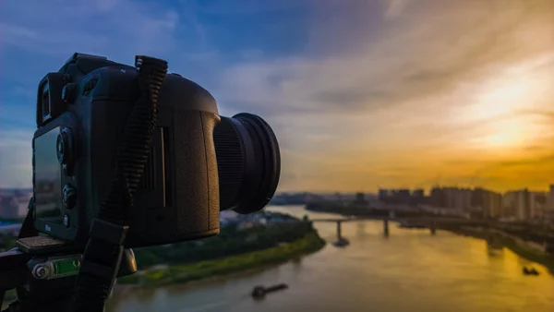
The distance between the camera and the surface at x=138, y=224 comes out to 397 mm.
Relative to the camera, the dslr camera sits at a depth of 400 mm.
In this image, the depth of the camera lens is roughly 422 mm.
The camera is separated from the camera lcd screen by 412 mm.
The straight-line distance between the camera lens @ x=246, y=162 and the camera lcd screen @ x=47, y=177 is 123 mm.
